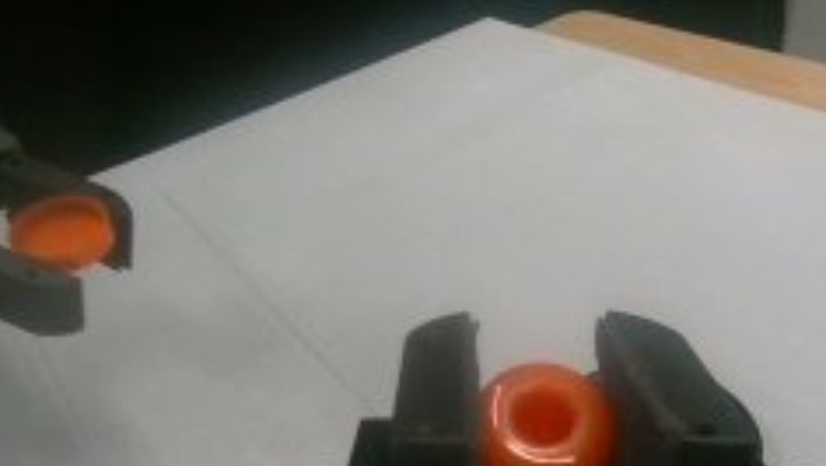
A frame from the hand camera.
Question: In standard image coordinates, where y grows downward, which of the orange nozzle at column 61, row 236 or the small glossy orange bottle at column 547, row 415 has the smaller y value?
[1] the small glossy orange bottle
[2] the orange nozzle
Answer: [2] the orange nozzle

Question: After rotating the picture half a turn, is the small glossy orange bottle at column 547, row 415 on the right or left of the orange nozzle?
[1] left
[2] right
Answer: [1] left

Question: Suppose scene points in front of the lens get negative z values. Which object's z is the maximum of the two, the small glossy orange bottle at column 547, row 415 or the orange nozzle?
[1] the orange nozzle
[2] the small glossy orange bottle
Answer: [2] the small glossy orange bottle

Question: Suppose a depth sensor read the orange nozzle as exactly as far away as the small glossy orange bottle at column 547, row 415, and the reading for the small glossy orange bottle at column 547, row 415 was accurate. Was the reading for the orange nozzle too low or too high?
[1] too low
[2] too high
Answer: [1] too low

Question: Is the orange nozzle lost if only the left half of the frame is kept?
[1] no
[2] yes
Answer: [1] no

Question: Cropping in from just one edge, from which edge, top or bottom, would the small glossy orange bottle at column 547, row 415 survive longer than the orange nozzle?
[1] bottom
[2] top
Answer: [2] top

